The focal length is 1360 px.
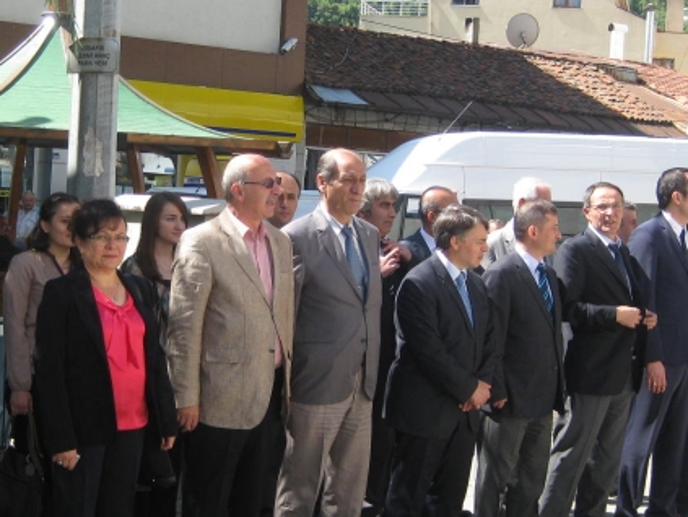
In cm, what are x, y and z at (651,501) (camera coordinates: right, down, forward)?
(179, 142, 804)

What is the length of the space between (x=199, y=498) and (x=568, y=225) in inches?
354

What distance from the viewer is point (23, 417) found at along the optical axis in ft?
21.1

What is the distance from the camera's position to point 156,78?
66.8 ft

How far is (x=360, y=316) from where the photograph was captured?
6.26m

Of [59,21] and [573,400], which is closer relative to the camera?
[573,400]

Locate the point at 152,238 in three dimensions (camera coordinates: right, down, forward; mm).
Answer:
(-984, -104, 6911)

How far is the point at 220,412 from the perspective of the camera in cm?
568

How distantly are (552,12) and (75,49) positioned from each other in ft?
143

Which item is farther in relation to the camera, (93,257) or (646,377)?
(646,377)

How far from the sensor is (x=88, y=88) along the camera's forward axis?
8137mm

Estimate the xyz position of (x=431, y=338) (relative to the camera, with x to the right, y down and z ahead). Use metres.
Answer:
(0.41, 0.38, 6.45)

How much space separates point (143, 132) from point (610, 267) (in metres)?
4.39

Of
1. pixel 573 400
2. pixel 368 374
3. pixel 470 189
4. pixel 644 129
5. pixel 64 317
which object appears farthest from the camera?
pixel 644 129

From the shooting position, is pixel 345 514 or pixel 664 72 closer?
pixel 345 514

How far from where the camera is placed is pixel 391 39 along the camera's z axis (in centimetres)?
2772

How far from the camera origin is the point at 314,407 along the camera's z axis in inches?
240

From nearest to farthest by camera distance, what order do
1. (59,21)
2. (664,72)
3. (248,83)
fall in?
(59,21) < (248,83) < (664,72)

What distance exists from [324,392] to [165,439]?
0.88 metres

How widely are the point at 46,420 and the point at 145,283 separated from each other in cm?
75

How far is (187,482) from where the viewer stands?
19.0ft

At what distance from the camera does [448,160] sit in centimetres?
1385

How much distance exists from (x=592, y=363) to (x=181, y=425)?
2689 millimetres
